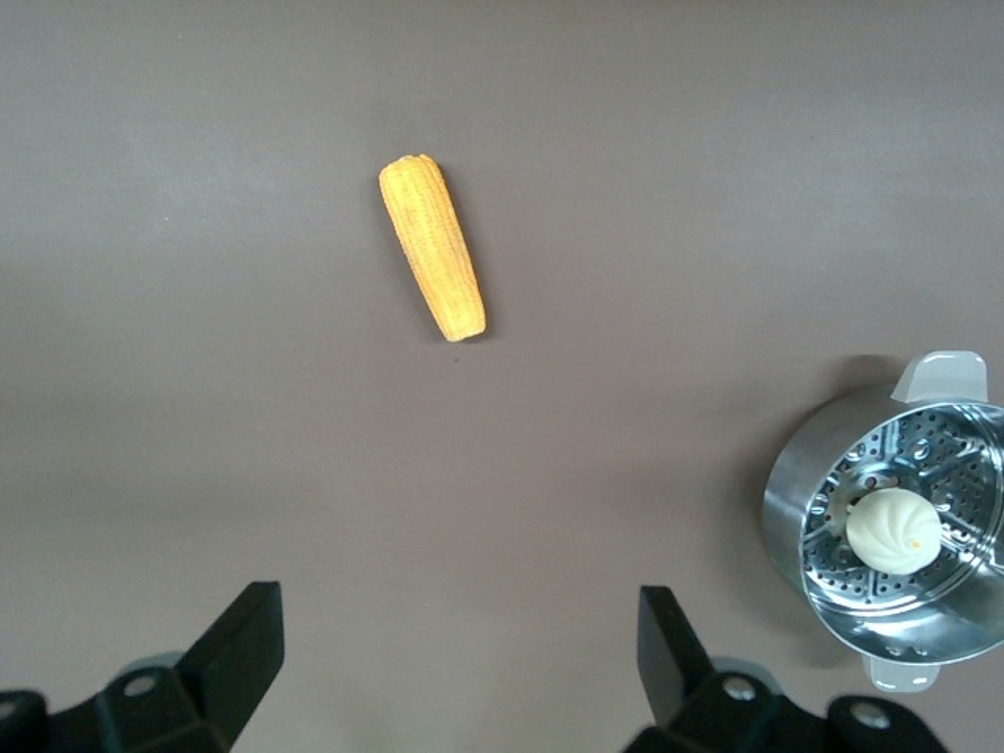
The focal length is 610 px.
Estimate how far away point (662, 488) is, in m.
0.58
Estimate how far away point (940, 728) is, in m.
0.63
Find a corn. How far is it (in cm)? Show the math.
Position in the image: (413, 187)
Edge pixels: (402, 157), (464, 338)
Size in pixels = √((464 - 402)² + (338 - 157)²) = 191 px
True size ≈ 15.2 cm
Depth = focal length · true size / size in pixels = 610 · 15.2 / 191 = 48.5 cm
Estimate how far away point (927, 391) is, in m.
0.49
